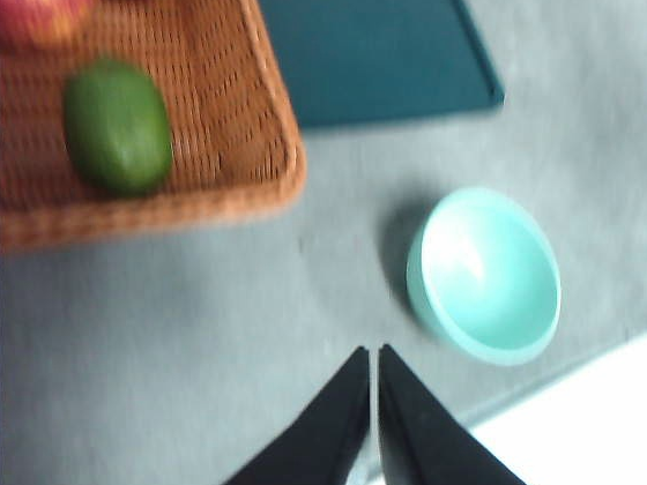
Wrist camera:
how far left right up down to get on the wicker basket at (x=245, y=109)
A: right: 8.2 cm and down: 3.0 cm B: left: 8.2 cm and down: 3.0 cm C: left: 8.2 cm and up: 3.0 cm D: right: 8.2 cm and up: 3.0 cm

C

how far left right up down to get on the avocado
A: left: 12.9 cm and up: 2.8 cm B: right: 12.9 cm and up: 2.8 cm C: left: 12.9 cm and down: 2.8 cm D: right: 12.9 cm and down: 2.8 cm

A

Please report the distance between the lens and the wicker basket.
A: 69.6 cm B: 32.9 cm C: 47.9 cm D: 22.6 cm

B

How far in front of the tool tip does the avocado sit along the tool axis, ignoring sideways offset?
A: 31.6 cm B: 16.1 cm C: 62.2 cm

B

